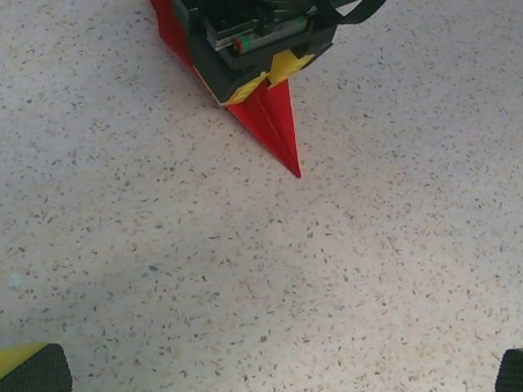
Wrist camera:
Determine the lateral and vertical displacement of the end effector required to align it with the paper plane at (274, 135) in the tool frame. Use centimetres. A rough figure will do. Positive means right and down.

-1, 3

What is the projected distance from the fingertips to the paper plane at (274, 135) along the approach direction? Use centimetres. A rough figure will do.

23

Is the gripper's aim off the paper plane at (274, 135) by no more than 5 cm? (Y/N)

Y

